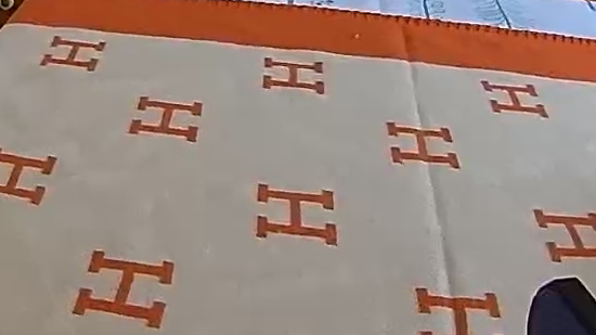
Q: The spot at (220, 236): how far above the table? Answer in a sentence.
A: Its height is 0.0 centimeters.
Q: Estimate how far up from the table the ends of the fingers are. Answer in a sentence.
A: The drop is 16.9 centimeters.
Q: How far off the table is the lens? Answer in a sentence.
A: It's 27.1 centimeters up.
